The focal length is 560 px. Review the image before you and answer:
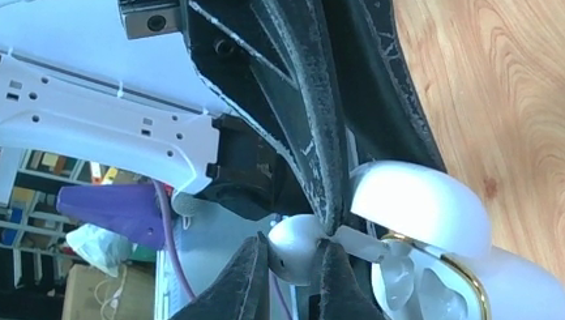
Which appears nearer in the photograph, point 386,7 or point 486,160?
point 386,7

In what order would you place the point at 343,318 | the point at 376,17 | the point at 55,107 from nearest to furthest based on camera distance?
the point at 343,318 → the point at 376,17 → the point at 55,107

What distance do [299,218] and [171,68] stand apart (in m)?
0.750

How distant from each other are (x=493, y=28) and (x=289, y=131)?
360 millimetres

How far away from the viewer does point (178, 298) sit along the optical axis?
93.1cm

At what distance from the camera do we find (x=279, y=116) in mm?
161

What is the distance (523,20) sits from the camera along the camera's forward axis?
42.8cm

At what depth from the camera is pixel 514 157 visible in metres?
0.402

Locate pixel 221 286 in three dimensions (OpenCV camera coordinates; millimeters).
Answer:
(-12, 24, 108)

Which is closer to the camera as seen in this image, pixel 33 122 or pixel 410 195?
pixel 410 195

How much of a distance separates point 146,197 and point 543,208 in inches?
31.76

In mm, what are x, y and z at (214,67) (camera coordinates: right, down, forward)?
(-21, -29, 177)

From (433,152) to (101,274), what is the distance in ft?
12.476

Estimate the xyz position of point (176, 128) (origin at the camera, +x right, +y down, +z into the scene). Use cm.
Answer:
(-9.3, -2.7, 50.2)

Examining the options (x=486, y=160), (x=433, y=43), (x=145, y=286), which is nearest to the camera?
(x=486, y=160)

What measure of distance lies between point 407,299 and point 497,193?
316 mm

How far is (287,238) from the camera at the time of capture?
0.458 ft

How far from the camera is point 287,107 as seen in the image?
15.4 cm

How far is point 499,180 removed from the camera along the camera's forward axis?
409 millimetres

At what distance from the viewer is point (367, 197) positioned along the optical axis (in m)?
0.122

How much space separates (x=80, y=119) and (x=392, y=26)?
1.243 feet

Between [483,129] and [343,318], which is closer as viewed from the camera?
[343,318]

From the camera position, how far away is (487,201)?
414mm
